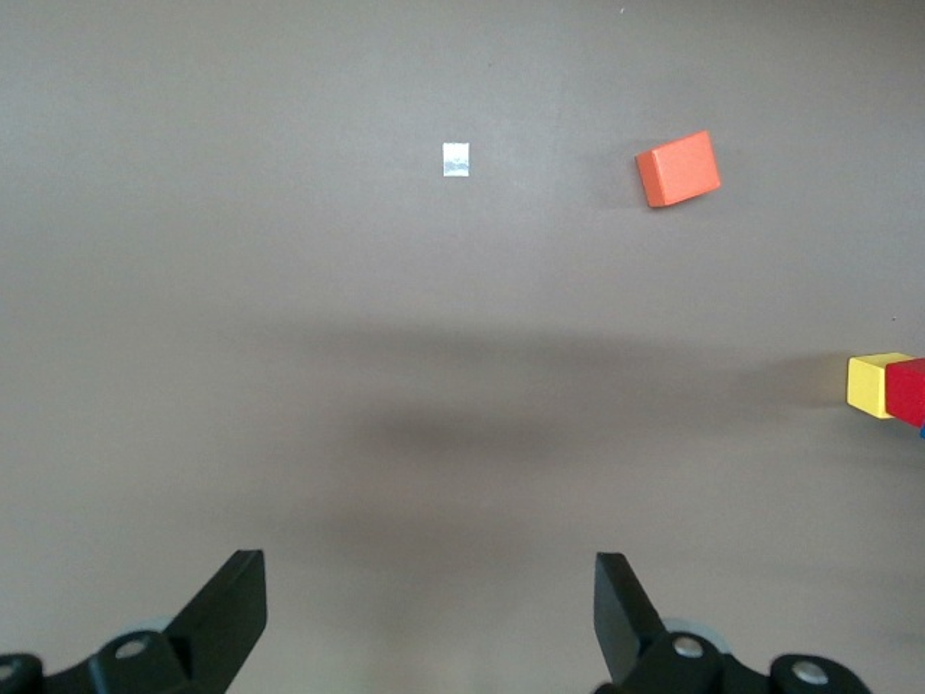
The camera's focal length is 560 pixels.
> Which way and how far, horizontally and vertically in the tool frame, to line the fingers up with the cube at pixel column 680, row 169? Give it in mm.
190 mm to the right and 190 mm up.
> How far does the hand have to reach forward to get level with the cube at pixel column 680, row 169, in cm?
32.7 cm.
